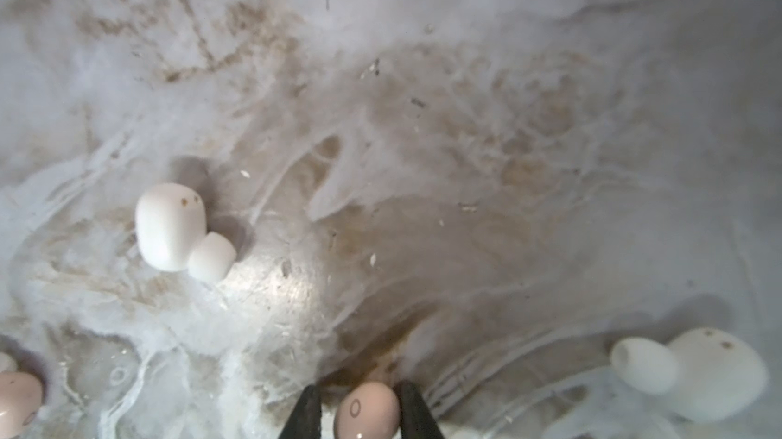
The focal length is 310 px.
Operator: If the gripper drifted off the white earbud at pixel (x=712, y=372) and ended up over the pink earbud at pixel (x=368, y=418), which way did it drift, right or left?
Robot: left
Operator: If the arm must grab whichever item is horizontally nearer the left edge of the image, which does it take, the white earbud at pixel (x=712, y=372) or the pink earbud at pixel (x=368, y=418)?
Robot: the pink earbud
